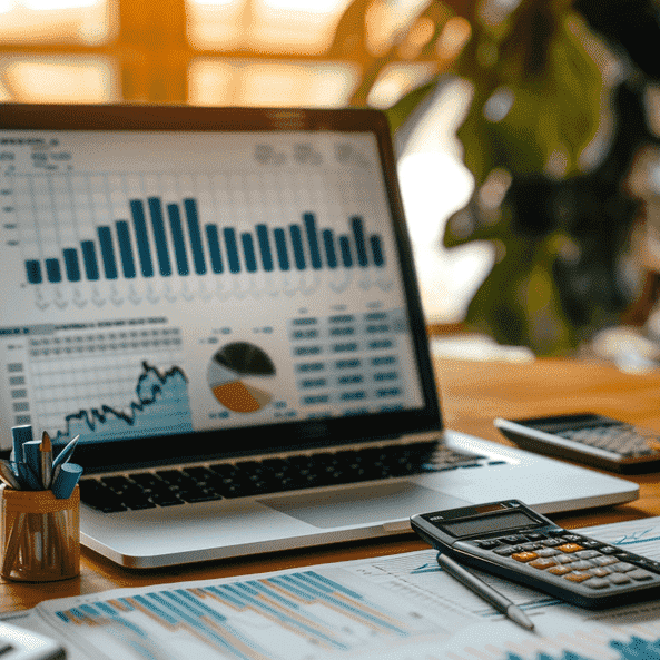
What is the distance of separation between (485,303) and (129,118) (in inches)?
70.0

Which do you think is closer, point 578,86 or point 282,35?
point 578,86

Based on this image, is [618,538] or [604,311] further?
[604,311]

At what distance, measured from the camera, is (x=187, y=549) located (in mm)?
655

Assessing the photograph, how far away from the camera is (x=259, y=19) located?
328 cm

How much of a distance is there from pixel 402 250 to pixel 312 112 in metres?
0.17

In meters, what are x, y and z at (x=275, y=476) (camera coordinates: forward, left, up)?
(0.84, 0.05, -0.12)

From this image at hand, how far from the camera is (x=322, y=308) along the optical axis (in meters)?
1.00

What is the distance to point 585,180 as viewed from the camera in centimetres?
276

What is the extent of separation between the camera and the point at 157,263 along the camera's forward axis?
93 centimetres

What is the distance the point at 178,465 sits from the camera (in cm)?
90

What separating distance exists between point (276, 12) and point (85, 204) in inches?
101

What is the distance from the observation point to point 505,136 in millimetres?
2558

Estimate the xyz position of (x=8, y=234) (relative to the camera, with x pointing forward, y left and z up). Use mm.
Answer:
(879, 279, 83)

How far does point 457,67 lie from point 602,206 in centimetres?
54

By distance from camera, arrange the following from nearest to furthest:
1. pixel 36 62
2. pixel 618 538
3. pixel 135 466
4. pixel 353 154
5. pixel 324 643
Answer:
pixel 324 643, pixel 618 538, pixel 135 466, pixel 353 154, pixel 36 62

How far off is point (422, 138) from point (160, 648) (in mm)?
3111

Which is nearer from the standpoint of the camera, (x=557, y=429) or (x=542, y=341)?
(x=557, y=429)

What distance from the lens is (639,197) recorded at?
9.18 ft

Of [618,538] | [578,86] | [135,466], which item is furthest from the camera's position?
[578,86]

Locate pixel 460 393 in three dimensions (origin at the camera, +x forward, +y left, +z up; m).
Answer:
(1.35, -0.17, -0.08)

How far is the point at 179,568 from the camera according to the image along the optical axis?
0.66 meters

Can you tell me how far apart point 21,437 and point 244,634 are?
21 cm
